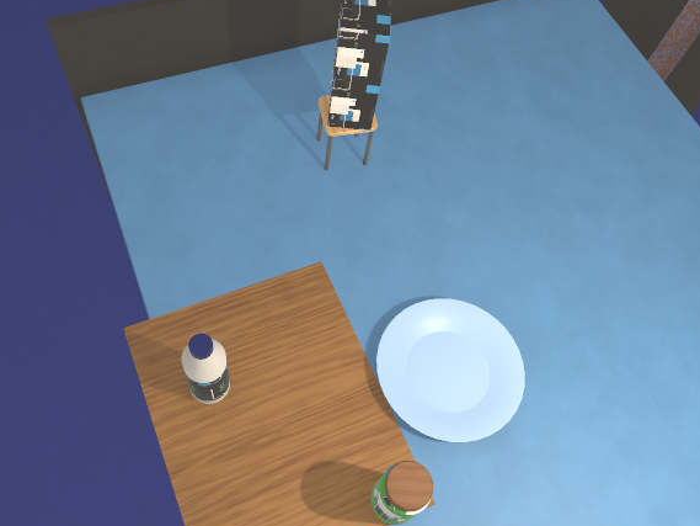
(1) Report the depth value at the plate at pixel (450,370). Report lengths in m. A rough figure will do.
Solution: 1.02 m
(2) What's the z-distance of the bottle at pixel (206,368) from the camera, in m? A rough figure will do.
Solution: 0.85 m
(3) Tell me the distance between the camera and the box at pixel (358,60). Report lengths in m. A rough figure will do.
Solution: 0.96 m
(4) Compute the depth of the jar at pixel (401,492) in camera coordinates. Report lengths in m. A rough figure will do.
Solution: 0.82 m
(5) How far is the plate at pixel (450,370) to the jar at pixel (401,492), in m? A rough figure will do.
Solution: 0.25 m
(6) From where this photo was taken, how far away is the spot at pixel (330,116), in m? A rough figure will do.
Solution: 1.07 m
